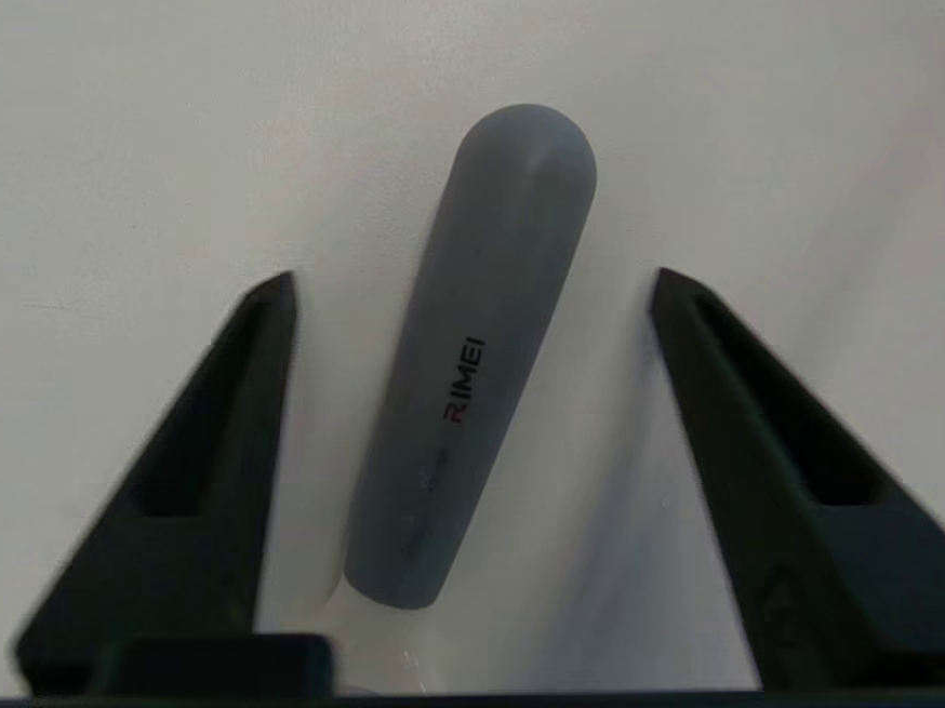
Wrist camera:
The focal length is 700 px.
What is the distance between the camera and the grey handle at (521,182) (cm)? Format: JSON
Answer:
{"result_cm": 10.4}
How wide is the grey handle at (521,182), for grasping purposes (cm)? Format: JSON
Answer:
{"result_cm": 2.1}
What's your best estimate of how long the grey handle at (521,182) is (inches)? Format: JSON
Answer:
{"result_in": 3.3}
